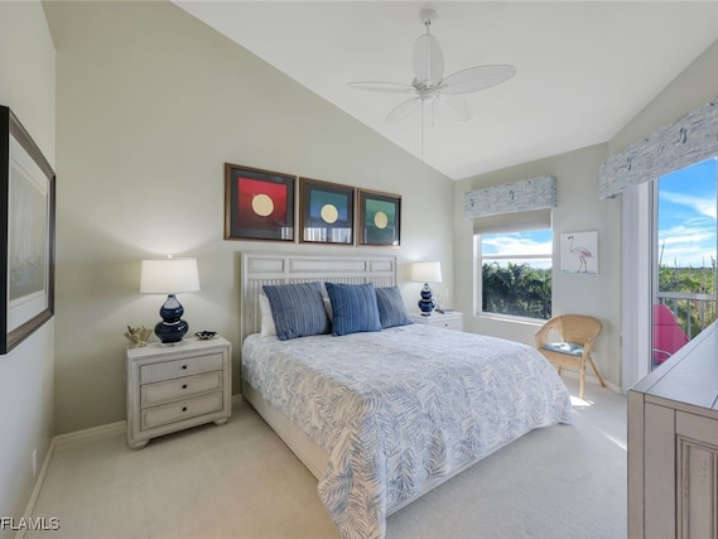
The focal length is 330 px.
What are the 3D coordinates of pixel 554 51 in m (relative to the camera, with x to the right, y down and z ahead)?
(1.50, -1.66, 2.45)

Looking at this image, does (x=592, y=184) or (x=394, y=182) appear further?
(x=394, y=182)

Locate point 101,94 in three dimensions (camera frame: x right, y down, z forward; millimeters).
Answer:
(-1977, -1353, 2674)

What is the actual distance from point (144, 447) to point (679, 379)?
304cm

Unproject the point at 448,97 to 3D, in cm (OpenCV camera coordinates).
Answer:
(66, -125, 239)

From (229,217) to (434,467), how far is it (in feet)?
8.74

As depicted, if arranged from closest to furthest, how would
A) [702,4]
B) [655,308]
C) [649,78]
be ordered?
1. [702,4]
2. [649,78]
3. [655,308]

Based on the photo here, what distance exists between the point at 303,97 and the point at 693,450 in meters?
3.92

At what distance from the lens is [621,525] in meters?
1.57

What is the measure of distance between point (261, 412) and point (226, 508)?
38.8 inches

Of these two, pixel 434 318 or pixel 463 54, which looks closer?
pixel 463 54

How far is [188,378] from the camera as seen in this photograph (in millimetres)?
2599

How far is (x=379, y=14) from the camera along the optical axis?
2502 millimetres

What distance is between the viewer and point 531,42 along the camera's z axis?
7.94ft

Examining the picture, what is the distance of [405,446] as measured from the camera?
5.46 ft

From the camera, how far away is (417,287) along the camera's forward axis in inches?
182

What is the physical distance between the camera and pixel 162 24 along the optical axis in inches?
114

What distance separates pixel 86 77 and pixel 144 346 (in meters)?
2.08

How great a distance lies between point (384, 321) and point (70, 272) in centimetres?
258

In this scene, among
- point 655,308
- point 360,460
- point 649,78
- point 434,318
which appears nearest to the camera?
point 360,460

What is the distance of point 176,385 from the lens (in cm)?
255

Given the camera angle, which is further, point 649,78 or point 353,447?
point 649,78

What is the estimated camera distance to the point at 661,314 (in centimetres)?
306
